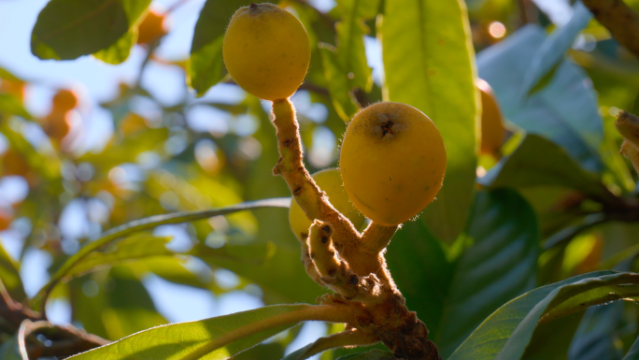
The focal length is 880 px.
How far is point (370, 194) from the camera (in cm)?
27.4
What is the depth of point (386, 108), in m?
0.276
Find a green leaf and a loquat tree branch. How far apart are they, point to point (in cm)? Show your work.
Green leaf: at (149, 225), depth: about 40.1 cm
Loquat tree branch: at (301, 174), depth: about 29.8 cm
Difference in the image plane: about 7.5 cm
Depth difference = 40.1 - 29.8 = 10.3 cm
Distance = sqrt(difference in the image plane^2 + depth difference^2) = sqrt(7.5^2 + 10.3^2) = 12.7 cm
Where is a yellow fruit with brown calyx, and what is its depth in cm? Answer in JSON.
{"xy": [391, 162], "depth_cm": 26.9}
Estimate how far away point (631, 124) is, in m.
0.289
